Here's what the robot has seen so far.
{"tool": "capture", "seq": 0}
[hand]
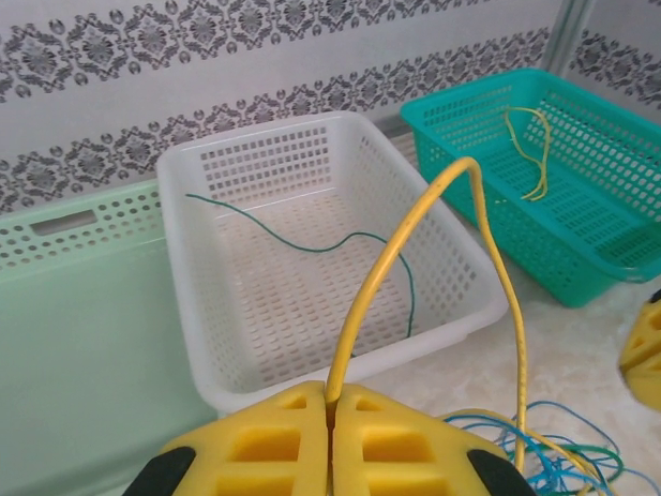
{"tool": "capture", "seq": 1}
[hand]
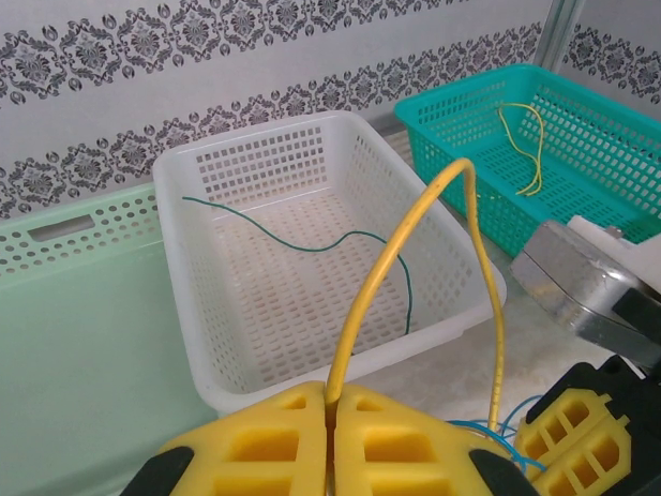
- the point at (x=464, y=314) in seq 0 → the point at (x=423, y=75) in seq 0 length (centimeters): 46.8
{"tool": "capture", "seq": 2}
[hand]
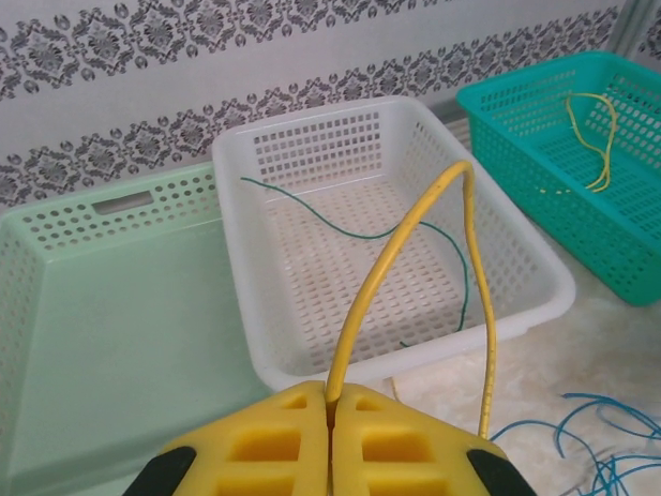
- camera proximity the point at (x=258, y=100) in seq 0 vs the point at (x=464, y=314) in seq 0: point at (x=464, y=314) in seq 0
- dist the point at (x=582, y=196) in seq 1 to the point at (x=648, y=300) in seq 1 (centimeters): 54.0
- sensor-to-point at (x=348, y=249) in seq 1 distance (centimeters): 51.7
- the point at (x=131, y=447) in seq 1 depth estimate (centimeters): 37.0
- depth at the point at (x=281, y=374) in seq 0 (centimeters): 40.7
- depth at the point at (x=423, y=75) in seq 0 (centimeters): 70.0
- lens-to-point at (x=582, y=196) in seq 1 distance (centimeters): 58.0
